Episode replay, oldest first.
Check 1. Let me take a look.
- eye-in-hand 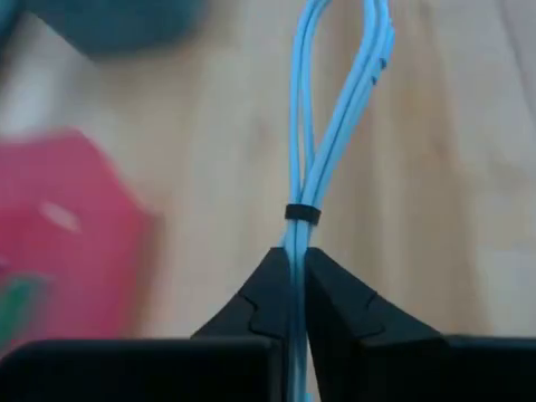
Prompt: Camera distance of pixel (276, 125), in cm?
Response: 25.2cm

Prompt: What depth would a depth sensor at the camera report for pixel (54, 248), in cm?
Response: 24.4cm

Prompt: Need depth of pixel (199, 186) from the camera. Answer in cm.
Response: 24.3cm

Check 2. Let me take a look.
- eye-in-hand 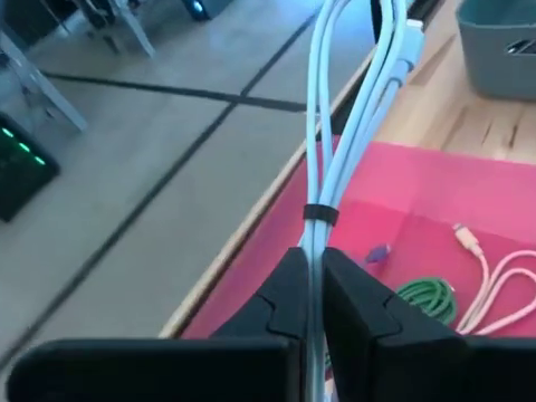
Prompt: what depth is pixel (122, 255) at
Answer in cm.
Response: 160.7cm

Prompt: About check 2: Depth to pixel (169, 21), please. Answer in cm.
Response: 352.8cm

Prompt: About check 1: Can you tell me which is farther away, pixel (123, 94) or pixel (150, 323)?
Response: Pixel (123, 94)

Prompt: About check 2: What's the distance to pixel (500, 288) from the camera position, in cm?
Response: 23.1cm

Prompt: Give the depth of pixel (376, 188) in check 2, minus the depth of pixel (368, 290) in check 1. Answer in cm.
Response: 22.0cm

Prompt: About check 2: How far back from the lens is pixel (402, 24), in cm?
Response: 11.0cm

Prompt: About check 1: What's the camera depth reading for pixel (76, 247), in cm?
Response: 24.1cm

